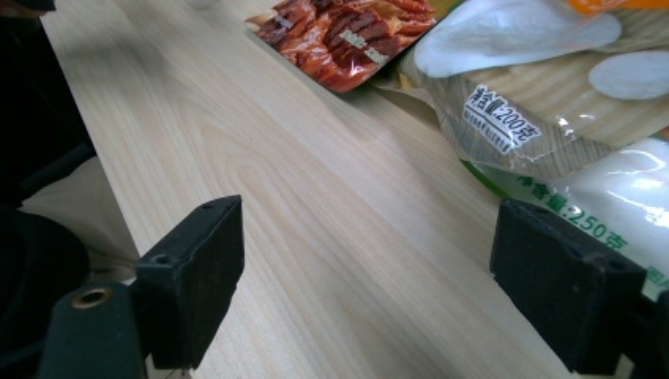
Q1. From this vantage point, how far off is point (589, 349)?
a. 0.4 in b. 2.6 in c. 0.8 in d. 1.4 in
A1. b

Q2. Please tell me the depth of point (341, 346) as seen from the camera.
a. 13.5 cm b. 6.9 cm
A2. a

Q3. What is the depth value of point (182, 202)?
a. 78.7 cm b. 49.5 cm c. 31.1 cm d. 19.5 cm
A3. d

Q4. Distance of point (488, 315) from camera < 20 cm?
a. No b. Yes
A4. b

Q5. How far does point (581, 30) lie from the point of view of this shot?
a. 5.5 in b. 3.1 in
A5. a

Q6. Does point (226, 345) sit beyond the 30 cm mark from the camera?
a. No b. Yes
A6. a

